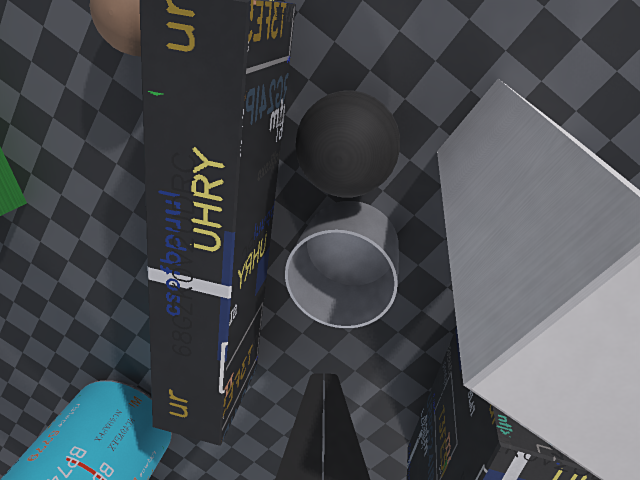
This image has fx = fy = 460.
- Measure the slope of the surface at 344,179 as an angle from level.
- Approximately 24 degrees.
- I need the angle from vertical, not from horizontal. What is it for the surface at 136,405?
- Approximately 0 degrees.
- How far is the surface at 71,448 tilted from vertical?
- Approximately 0 degrees.
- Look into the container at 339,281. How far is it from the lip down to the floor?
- Approximately 0.032 m.
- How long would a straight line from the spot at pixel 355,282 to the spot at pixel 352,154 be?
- Approximately 0.082 m.
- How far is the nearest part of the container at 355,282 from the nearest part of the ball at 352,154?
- Approximately 0.010 m.
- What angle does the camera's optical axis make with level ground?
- Approximately 62 degrees.
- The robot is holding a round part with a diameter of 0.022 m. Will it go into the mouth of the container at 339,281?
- Yes.
